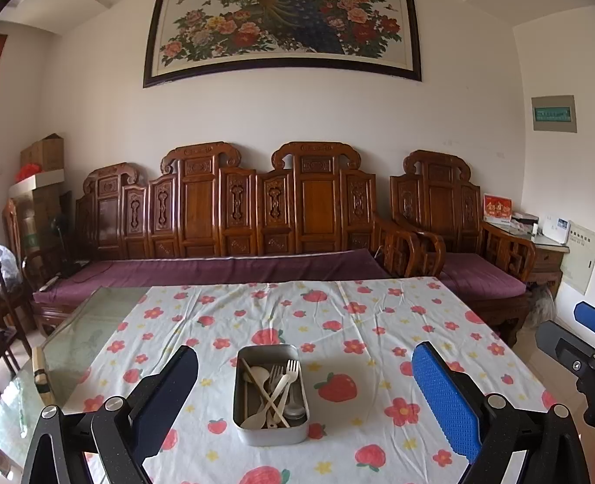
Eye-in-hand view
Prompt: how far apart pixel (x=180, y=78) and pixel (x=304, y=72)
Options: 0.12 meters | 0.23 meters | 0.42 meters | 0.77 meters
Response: 0.77 meters

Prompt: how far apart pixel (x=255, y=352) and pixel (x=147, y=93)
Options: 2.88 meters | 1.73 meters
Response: 1.73 meters

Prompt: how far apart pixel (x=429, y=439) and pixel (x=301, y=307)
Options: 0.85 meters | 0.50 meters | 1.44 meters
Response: 0.50 meters

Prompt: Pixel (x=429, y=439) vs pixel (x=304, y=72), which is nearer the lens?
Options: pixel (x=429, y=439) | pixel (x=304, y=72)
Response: pixel (x=429, y=439)

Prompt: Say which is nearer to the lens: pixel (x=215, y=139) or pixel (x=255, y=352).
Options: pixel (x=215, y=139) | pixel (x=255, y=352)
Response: pixel (x=255, y=352)

